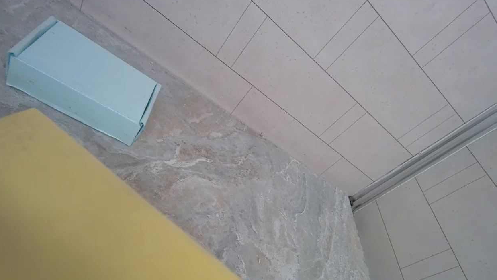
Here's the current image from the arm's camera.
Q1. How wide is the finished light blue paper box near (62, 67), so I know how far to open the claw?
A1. 10.7 centimeters

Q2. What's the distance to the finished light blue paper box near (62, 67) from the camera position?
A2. 33.5 centimeters

